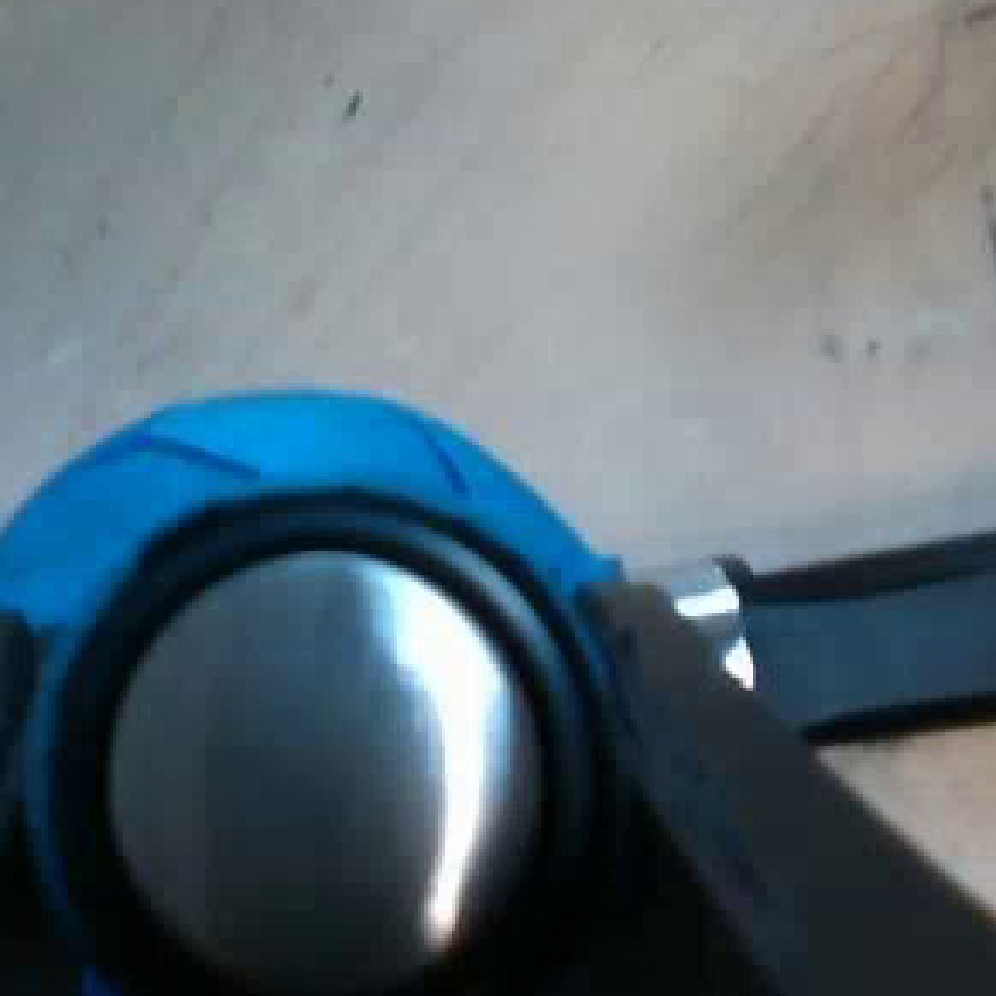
To shove the shiny metal cap at (x=323, y=764) toward the middle of the image, which side of it do you press on, left or right?
(A) right
(B) left
(B)
If the left half of the photo were blacked out, could you still see the shiny metal cap at (x=323, y=764)?
(A) yes
(B) no
(B)
